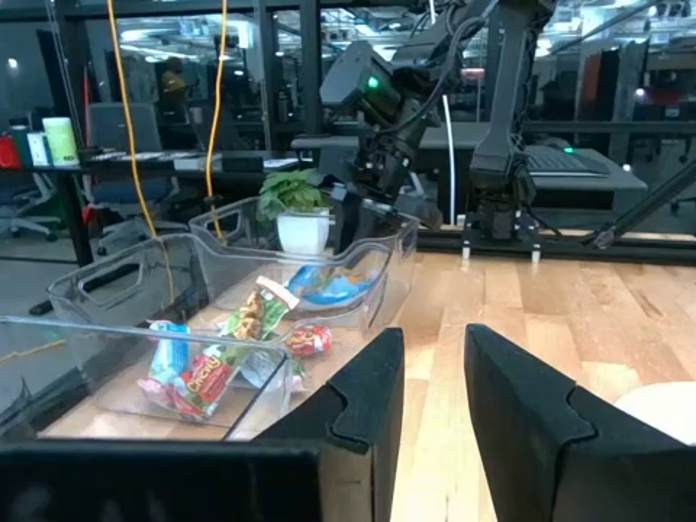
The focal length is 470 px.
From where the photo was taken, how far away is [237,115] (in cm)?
366.4

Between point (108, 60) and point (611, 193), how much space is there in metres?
3.991

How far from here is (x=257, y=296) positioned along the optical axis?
0.432m

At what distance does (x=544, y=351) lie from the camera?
45.6 cm

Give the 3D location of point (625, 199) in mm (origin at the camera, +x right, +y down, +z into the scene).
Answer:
(656, -146, 1056)

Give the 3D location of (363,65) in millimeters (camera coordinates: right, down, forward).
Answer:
(16, -201, 485)

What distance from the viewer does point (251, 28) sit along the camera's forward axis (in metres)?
3.563

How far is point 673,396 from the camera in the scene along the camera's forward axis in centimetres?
36.4

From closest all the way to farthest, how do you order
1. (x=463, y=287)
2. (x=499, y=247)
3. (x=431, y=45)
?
1. (x=431, y=45)
2. (x=463, y=287)
3. (x=499, y=247)

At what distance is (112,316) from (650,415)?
0.481 m

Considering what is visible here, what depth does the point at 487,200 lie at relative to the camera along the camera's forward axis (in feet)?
2.353

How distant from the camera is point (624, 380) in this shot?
1.313 ft

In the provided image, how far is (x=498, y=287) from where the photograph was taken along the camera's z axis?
2.013 feet

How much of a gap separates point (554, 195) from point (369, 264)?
0.798 m

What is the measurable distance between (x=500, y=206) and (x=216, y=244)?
0.419 metres

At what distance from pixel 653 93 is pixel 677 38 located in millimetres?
348

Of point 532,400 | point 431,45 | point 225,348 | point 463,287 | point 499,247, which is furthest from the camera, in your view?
point 499,247

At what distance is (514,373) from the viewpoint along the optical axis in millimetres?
77

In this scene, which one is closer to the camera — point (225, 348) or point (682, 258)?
point (225, 348)

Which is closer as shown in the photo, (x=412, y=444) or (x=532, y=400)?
(x=532, y=400)

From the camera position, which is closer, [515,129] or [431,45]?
[431,45]

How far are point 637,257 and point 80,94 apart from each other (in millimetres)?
4202

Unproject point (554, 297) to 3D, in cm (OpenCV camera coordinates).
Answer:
(26.3, 4.7, 57.6)
